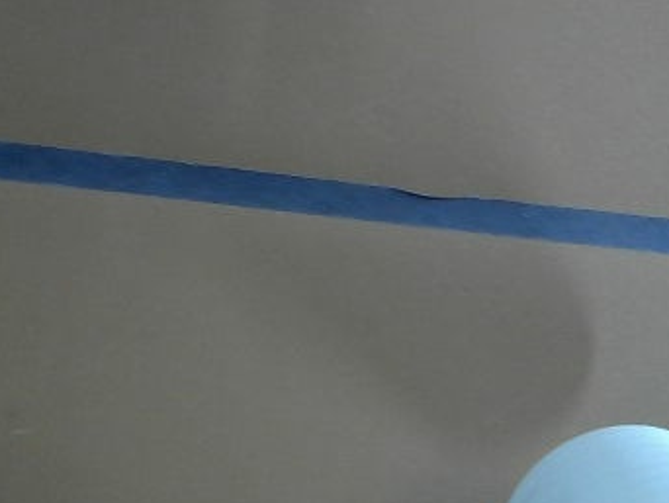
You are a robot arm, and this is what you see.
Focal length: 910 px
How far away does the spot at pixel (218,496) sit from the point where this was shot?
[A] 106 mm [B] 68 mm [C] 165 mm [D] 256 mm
D
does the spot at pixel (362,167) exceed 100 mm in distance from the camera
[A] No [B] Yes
B
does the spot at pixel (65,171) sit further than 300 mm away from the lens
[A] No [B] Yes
A
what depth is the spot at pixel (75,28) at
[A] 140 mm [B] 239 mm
B
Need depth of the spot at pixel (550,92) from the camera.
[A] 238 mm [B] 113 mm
A
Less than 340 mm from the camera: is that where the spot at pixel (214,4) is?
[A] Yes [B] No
A
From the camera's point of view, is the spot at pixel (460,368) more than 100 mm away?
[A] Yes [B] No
A
